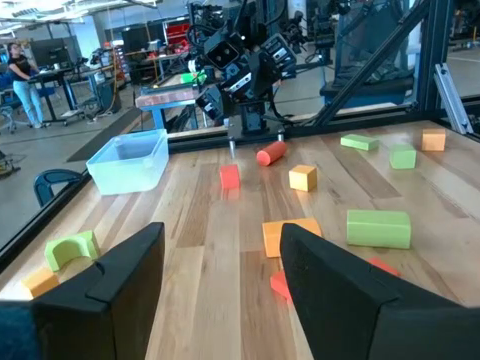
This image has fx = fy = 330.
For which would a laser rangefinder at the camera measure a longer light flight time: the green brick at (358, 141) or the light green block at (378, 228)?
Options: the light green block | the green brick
the green brick
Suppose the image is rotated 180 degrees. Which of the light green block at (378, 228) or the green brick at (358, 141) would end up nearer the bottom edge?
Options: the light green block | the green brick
the green brick
